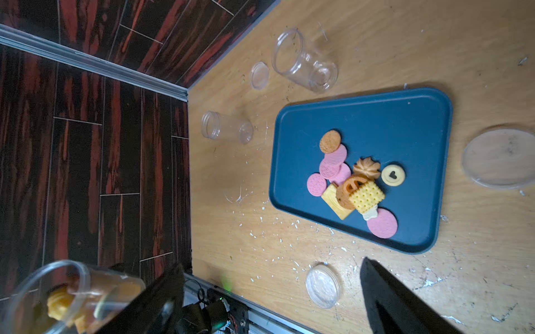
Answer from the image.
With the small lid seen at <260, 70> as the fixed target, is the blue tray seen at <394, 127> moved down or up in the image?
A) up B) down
A
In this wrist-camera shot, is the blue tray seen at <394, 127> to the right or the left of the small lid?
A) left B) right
B
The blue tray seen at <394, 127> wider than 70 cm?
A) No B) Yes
A
